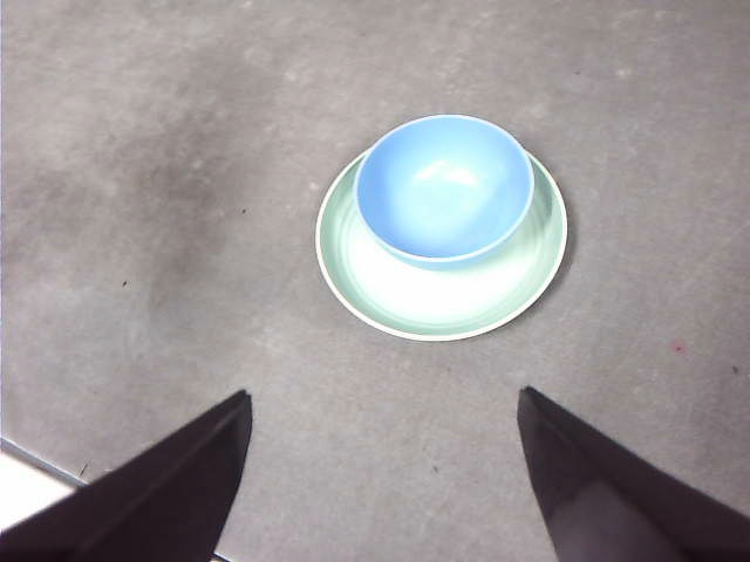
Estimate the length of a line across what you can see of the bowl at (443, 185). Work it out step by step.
True size ≈ 13.2 cm
Opposite edges: (386, 246), (502, 130)
Apparent size = √((502 - 386)² + (246 - 130)²) = 164 px
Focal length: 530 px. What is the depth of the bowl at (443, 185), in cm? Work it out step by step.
Distance from the camera = focal length · true size / apparent size = 530 · 13.2 / 164 = 42.7 cm
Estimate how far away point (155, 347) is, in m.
0.44
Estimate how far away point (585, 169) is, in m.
0.46
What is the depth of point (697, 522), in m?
0.07
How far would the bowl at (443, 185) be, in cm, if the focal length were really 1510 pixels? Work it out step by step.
Distance from the camera = focal length · true size / apparent size = 1510 · 13.2 / 164 = 121.5 cm
